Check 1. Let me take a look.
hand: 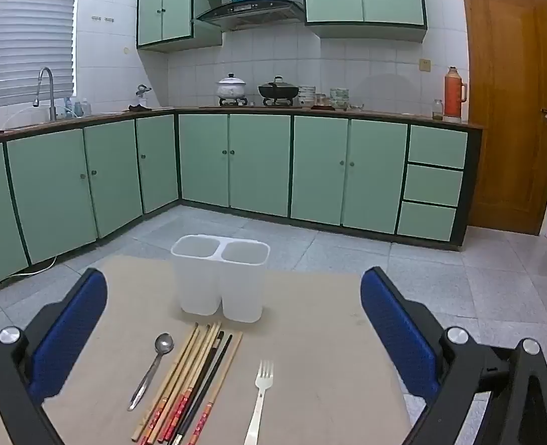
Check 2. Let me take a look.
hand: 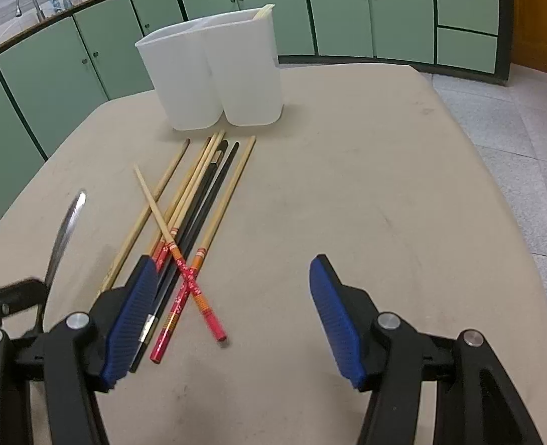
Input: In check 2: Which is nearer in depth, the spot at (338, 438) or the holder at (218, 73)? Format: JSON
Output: {"result": "spot at (338, 438)"}
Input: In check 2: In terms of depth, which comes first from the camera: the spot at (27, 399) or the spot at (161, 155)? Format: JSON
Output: {"result": "spot at (27, 399)"}
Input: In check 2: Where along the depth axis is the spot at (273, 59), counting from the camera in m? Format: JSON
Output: {"result_m": 0.290}
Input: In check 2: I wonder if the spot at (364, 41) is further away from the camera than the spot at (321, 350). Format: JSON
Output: {"result": true}
